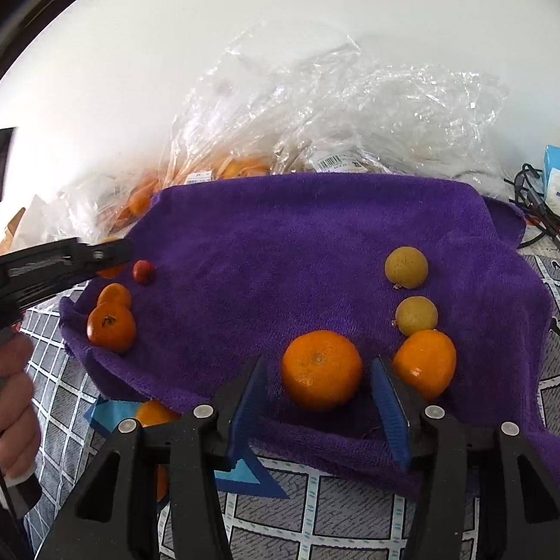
[request] If a curtain were drawn across the photo starting from the left edge, would the small red fruit at (144, 271) be hidden before the centre is?
[reply] Yes
[request] Reading the scene right to left like a line of text, which comes first, the orange at (322, 366) or the small red fruit at (144, 271)?
[reply] The orange
[request] If the arm drove the camera straight at either of the small red fruit at (144, 271) or the orange at (322, 366) at the same speed, which would leave more time to stop before impact?
[reply] The small red fruit
